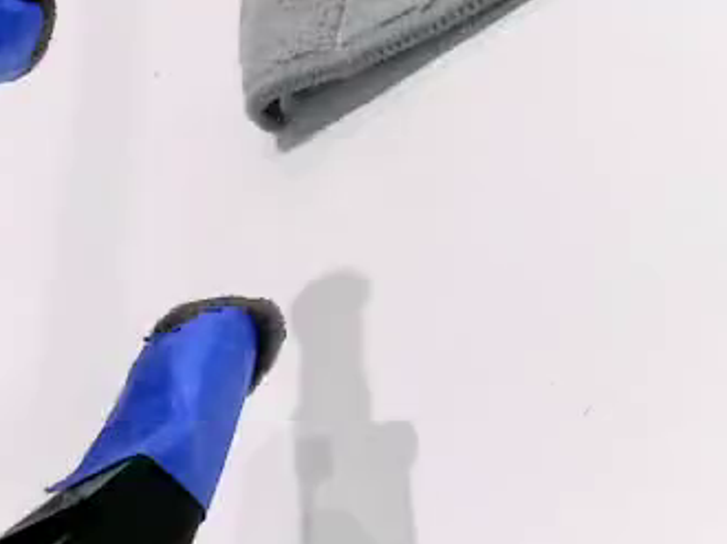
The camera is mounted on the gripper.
the point at (316, 230) depth (from camera)	172 mm
the point at (247, 192) / the point at (197, 238) distance	16 mm
straight-line distance the point at (408, 483) to the point at (653, 382)	40 mm
the point at (426, 221) distance from the point at (316, 230)	25 mm
camera depth of the point at (247, 192)	189 mm
lens-to-point at (600, 80) distance	138 mm
